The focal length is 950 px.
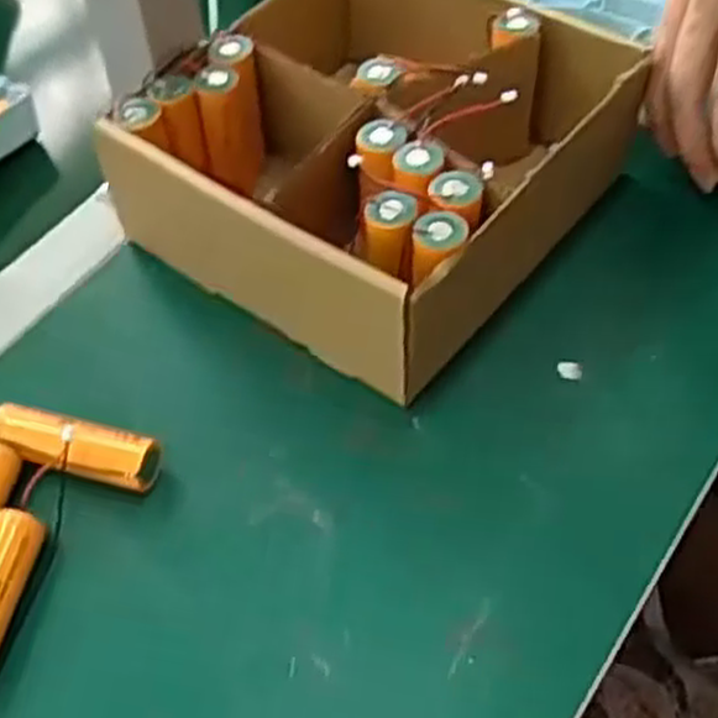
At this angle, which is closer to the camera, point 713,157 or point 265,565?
point 265,565

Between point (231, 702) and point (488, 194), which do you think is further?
point (488, 194)

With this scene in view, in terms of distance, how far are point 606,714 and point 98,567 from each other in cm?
57.5

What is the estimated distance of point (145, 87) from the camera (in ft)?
1.479

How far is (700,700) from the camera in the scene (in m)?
0.848

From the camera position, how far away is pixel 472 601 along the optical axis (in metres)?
0.362

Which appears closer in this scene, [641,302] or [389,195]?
[389,195]

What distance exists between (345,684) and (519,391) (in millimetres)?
152

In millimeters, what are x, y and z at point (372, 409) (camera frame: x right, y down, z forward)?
(6, 22, 417)

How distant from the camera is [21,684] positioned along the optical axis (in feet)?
1.137

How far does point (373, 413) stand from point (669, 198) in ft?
0.649

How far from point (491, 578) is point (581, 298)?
156mm

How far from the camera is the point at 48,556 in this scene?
0.377m

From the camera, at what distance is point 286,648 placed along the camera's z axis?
0.351 m

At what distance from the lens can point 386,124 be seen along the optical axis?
424mm

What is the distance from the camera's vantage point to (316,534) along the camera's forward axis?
381 mm

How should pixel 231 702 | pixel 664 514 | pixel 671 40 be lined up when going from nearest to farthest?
1. pixel 231 702
2. pixel 664 514
3. pixel 671 40

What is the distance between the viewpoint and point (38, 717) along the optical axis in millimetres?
337

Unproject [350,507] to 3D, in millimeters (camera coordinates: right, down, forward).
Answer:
(-4, 61, 388)

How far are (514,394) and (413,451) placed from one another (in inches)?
2.12

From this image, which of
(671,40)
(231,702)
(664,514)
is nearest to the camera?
(231,702)

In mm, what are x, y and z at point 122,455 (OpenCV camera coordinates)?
(-95, 39, 379)

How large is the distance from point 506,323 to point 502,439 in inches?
2.56
